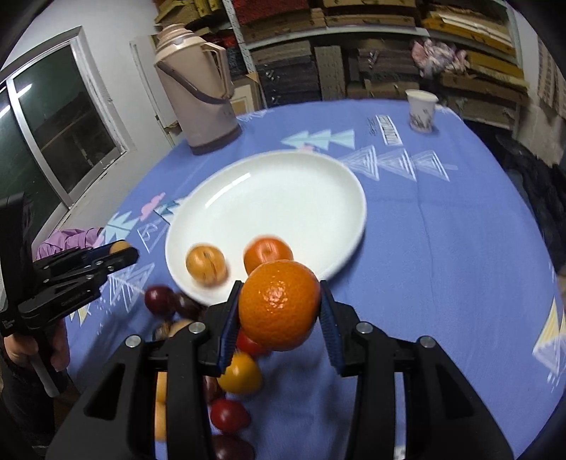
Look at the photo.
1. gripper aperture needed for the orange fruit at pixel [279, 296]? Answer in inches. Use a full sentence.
The orange fruit at pixel [279, 296] is roughly 1.5 in across.
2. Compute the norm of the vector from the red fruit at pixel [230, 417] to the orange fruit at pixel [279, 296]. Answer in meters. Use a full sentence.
The 3D distance between the red fruit at pixel [230, 417] and the orange fruit at pixel [279, 296] comes to 0.124 m.
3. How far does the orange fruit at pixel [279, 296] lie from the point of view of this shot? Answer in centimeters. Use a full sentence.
The depth of the orange fruit at pixel [279, 296] is 9.2 cm.
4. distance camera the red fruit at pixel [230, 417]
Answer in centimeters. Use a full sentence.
Along the camera's viewing axis, the red fruit at pixel [230, 417] is 12.0 cm out.
